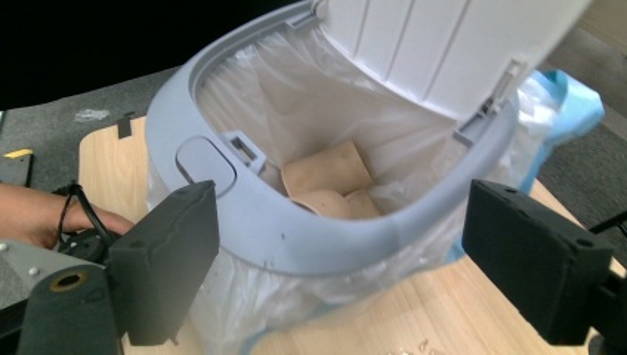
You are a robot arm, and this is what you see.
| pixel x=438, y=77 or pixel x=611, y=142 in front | pixel x=438, y=77 |
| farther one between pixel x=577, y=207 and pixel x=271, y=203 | pixel x=577, y=207 |
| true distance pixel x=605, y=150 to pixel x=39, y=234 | 1.673 m |
